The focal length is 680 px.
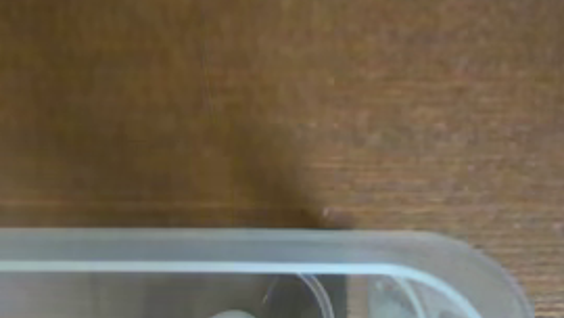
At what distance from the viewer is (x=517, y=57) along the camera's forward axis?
0.212 meters

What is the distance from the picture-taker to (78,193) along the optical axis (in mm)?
203

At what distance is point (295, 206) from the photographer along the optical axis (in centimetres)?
20.8

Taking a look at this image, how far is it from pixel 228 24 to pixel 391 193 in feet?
0.230

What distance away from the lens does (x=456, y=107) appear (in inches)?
8.30

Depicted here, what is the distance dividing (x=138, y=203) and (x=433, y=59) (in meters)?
0.097

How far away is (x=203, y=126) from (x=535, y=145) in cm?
9.9

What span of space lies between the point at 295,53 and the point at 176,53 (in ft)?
0.116

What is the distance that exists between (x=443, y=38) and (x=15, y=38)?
12.7 cm

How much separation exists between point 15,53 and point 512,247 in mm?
161

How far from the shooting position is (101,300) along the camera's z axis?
20.3 centimetres

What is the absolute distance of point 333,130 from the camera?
0.208m

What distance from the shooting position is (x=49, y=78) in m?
0.202

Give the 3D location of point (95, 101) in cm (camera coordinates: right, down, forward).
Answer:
(-5.7, -1.7, 20.3)

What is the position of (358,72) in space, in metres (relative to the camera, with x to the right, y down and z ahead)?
(0.022, -0.025, 0.209)

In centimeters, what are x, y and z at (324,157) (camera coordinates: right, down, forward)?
(1.2, 0.0, 20.8)

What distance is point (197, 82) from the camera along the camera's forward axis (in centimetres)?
20.5

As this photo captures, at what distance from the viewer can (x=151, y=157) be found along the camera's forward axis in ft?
0.671
